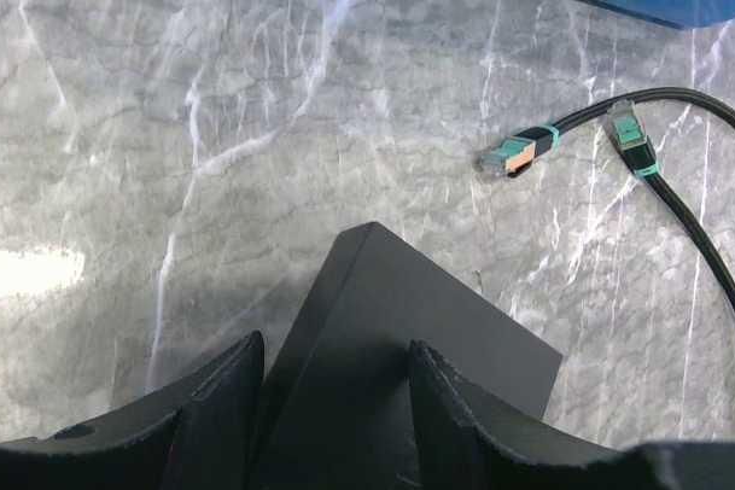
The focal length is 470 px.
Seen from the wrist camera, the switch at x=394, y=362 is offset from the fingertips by 1.9 centimeters to the right.
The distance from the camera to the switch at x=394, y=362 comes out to 15.0 centimeters.
